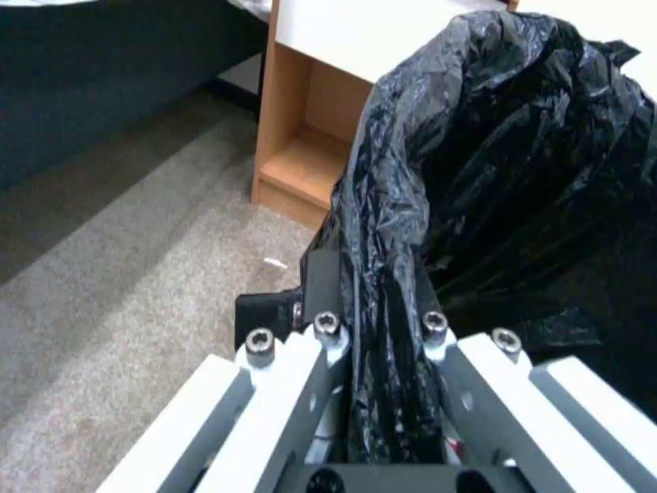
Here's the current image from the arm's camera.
[INFO] pixel (216,159) compared to pixel (159,392), nearer: pixel (159,392)
[INFO] depth reading for pixel (277,246) (inches): 27
[INFO] proximity winner pixel (271,83) vs pixel (32,103): pixel (32,103)
